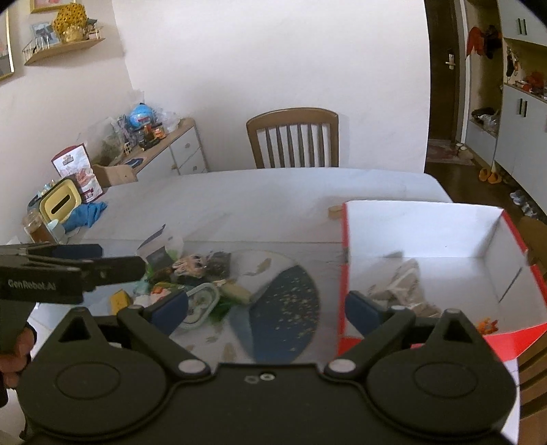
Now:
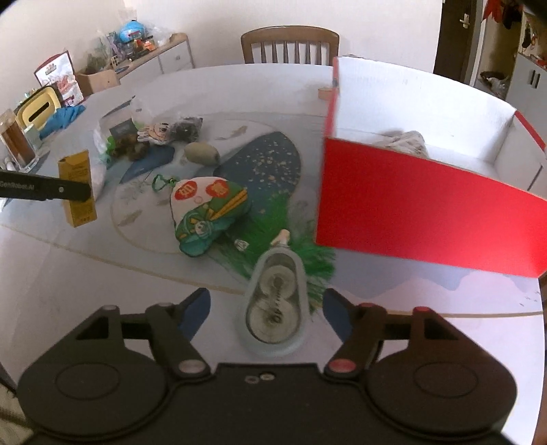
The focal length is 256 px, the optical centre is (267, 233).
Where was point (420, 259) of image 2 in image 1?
hidden
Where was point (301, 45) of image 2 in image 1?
[303, 128]
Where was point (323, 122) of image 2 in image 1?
[335, 250]
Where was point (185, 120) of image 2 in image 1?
[216, 257]
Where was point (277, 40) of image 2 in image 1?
[281, 124]
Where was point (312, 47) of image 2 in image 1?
[314, 129]
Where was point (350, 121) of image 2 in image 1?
[360, 250]
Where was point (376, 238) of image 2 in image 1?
hidden
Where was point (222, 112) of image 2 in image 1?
[246, 239]
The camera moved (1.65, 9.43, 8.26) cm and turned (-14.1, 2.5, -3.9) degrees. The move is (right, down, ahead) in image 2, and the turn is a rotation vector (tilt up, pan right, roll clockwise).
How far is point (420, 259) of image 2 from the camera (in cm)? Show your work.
Match in image 1: hidden, so can't triangulate
Depth by eye ≈ 19.8 cm
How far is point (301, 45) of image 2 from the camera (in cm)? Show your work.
Match in image 1: (303, 128)
Lens distortion: too large to triangulate
Depth by eye ≈ 96.3 cm
